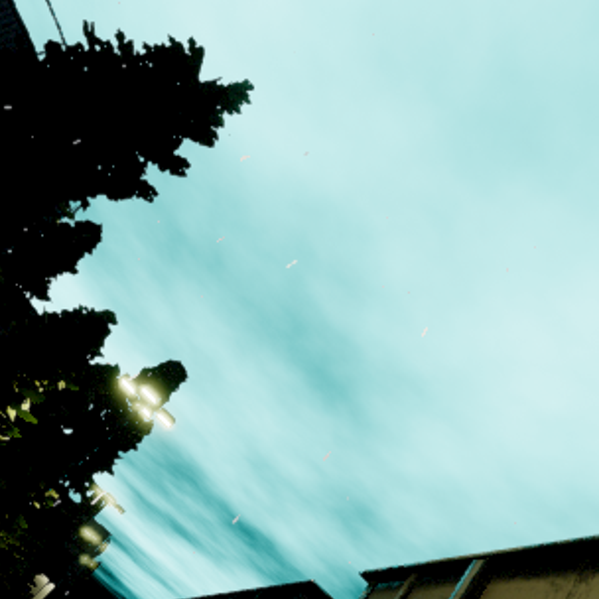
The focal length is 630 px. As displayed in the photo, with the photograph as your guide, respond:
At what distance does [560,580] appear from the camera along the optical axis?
8.22 ft

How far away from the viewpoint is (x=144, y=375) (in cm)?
4287

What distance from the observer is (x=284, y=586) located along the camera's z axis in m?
5.98

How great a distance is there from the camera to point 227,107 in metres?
17.7
